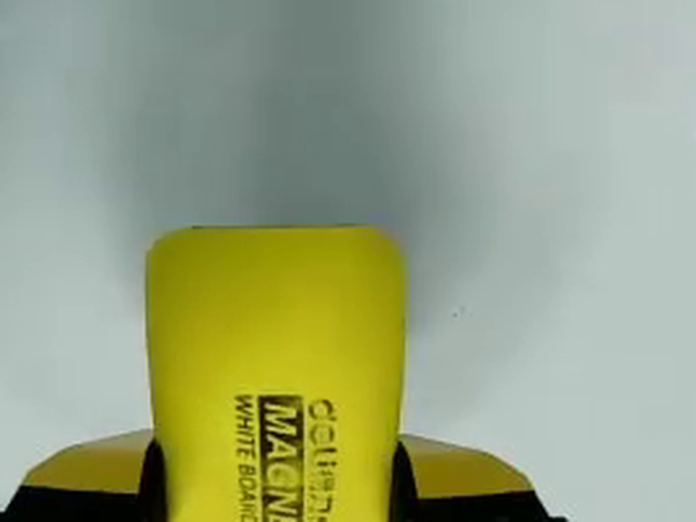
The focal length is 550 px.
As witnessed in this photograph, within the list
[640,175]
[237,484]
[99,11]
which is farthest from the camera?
[640,175]

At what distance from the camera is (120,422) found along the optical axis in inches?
6.30

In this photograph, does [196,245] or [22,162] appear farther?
[22,162]

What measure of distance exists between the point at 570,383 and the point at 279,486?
0.381ft

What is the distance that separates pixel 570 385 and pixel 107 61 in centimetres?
18.4

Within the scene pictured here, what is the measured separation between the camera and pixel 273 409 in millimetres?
96

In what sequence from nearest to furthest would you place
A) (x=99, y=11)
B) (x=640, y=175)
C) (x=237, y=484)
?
1. (x=237, y=484)
2. (x=99, y=11)
3. (x=640, y=175)

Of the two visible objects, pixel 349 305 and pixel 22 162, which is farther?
pixel 22 162

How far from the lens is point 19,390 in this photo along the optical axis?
0.511 ft

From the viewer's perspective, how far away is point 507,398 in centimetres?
17.1

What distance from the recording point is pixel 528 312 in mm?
169

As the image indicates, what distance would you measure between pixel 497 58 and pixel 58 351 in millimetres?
168

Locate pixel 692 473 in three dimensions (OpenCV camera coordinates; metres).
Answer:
(0.146, 0.091, 0.184)

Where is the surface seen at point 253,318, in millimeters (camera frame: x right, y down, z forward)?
(-17, 10, 97)

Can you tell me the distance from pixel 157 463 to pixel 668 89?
19.5 cm

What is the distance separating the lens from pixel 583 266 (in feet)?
0.555

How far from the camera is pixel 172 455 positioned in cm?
9.5

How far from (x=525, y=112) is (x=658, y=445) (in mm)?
136

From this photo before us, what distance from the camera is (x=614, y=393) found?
0.175 metres

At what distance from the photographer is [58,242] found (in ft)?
0.501

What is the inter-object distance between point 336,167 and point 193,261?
0.072 metres

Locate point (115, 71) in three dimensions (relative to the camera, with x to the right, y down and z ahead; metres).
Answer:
(-0.071, -0.058, 0.149)

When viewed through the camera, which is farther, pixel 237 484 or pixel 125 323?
pixel 125 323
